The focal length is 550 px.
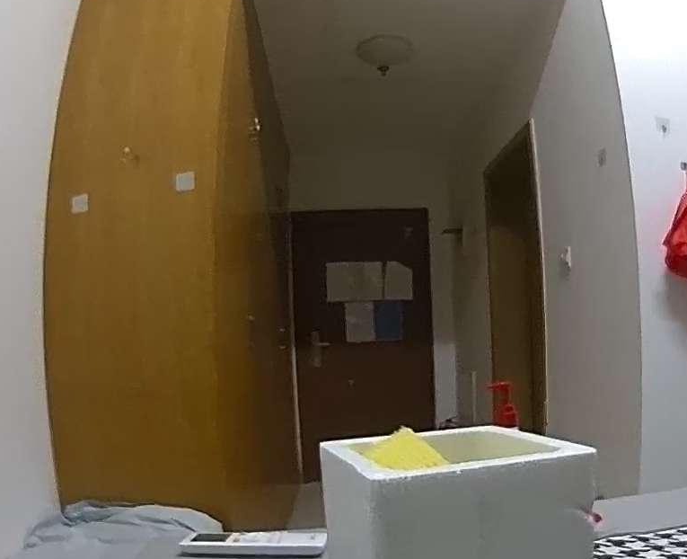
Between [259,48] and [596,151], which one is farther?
[259,48]

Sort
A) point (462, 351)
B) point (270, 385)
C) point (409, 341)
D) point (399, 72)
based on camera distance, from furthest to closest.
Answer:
1. point (409, 341)
2. point (462, 351)
3. point (399, 72)
4. point (270, 385)

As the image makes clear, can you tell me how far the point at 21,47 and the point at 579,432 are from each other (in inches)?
94.17

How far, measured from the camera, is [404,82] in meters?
3.246

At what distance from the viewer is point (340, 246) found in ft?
13.952

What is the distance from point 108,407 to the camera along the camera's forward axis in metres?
1.577

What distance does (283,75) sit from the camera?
10.204 ft

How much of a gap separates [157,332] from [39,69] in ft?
3.250

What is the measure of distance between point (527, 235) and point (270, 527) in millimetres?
1932

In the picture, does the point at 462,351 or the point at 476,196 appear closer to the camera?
the point at 476,196

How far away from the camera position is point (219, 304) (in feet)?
5.549

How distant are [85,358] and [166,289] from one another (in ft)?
1.104

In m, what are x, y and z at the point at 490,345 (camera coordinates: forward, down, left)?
(3.143, 0.374, -0.858)

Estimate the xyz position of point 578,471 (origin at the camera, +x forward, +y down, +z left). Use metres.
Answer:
(0.356, 0.134, -0.170)

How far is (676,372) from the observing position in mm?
1487

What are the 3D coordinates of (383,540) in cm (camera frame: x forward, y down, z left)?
(31.6, 16.1, -2.3)

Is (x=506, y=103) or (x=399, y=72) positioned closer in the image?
(x=506, y=103)

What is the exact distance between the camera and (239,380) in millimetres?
1949

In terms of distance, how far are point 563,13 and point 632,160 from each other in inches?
34.11

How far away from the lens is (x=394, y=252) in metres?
4.244

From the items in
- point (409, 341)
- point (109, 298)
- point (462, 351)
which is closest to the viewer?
point (109, 298)

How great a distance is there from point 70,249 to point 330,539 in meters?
1.512

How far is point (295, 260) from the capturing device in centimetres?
423.7
